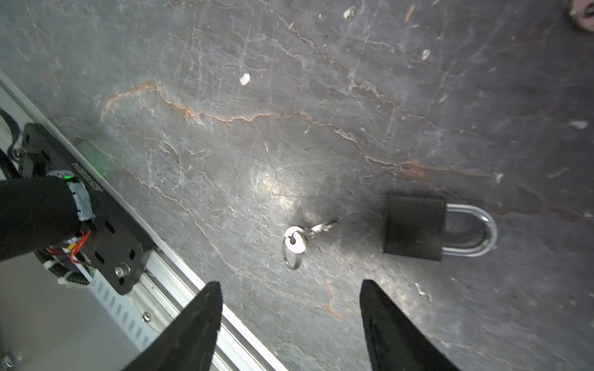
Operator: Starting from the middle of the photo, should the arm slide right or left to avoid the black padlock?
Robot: Left
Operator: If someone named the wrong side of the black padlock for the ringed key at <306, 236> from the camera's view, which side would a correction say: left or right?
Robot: Left
